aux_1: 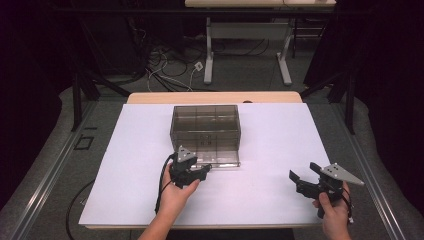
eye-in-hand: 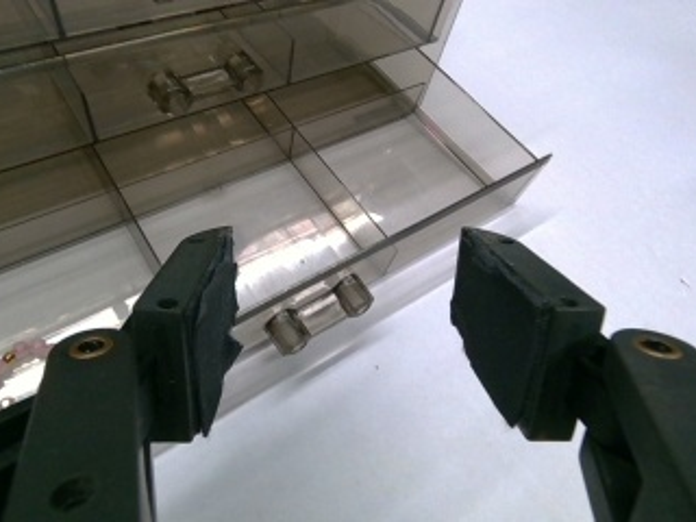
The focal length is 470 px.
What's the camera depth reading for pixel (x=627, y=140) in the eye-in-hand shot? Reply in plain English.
Approximately 26.2 centimeters.
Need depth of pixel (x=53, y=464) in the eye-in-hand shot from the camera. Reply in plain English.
Pixel (x=53, y=464) in the eye-in-hand shot sits about 4.9 centimeters away.
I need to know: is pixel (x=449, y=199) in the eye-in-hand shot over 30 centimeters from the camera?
No.
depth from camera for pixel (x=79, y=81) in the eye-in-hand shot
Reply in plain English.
Approximately 12.2 centimeters.
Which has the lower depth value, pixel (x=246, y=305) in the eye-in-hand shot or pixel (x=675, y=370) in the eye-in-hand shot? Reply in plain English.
Pixel (x=675, y=370) in the eye-in-hand shot is the nearer one.
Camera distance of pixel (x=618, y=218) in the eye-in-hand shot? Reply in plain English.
It's 22.4 centimeters away.
